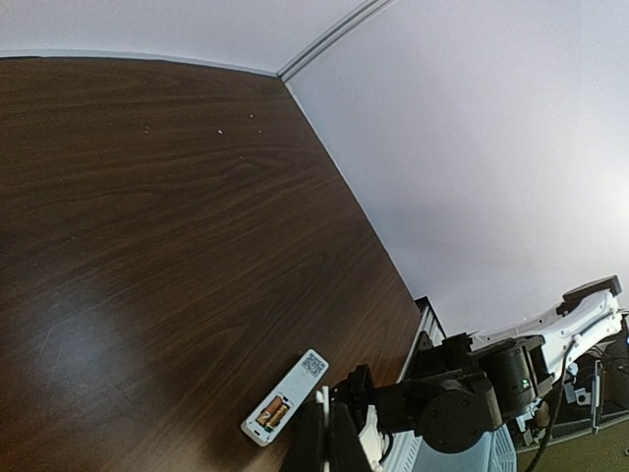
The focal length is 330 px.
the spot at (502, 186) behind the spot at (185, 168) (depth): 27.2 cm
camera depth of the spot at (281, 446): 33.7 cm
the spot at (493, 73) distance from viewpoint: 60.6 cm
